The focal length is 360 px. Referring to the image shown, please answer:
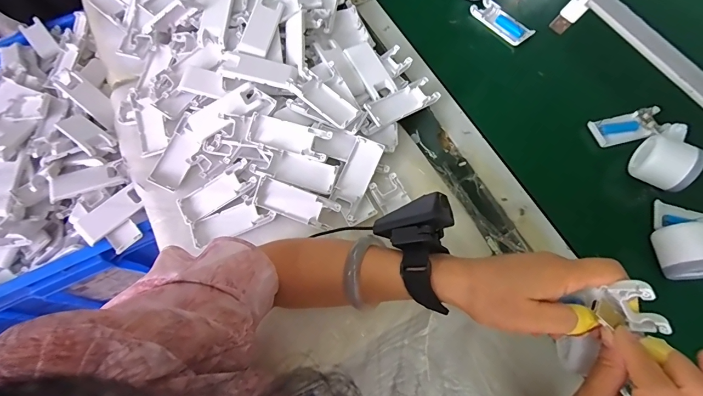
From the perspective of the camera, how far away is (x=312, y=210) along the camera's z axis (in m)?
0.443

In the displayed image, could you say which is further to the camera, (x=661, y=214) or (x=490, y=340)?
(x=661, y=214)

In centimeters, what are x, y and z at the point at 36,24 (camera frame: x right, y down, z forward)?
(-60.6, -33.3, 69.2)

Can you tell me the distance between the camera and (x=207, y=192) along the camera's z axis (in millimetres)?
472

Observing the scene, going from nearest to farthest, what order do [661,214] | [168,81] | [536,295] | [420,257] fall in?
[536,295], [420,257], [661,214], [168,81]

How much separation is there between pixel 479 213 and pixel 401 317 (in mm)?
165

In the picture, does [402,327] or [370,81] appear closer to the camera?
[402,327]

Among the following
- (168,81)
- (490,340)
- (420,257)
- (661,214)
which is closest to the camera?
(420,257)

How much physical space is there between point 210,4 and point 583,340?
0.610 metres

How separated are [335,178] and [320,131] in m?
0.063

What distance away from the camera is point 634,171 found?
0.454m

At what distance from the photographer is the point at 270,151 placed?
457 millimetres

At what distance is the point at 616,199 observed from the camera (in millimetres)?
485

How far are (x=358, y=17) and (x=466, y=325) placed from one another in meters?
0.480

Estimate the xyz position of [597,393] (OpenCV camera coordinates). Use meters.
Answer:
(0.179, 0.142, 0.261)

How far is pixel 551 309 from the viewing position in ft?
0.849

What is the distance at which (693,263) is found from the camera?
1.269ft

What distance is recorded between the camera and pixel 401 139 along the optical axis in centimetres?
49.7

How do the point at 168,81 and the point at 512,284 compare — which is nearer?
the point at 512,284

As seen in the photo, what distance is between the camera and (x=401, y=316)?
1.350ft

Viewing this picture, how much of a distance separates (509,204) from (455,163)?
0.284 feet

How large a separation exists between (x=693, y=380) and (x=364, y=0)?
0.628 meters

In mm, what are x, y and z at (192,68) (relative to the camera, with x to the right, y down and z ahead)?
(-213, -173, 483)
